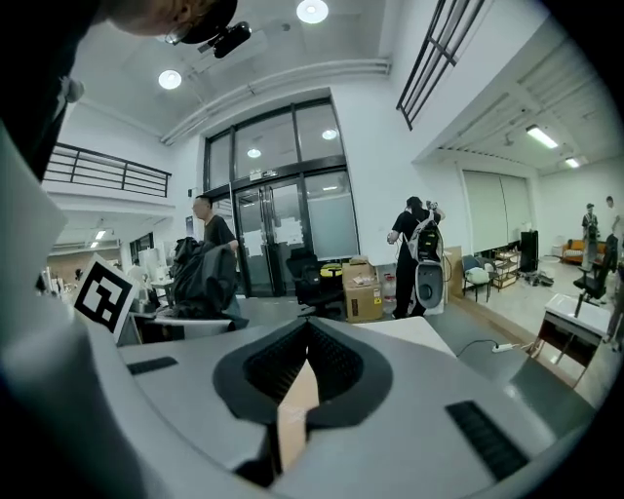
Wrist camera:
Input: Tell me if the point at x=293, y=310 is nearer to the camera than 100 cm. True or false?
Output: False.
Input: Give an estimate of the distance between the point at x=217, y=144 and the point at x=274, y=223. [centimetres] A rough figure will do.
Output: roughly 290 cm
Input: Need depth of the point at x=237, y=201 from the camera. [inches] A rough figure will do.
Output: Maybe 121 in.
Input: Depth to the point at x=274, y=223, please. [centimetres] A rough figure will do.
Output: Roughly 298 cm from the viewpoint.
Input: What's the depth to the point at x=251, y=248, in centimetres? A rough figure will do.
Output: Estimated at 310 cm.
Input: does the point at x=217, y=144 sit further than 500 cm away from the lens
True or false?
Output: False.
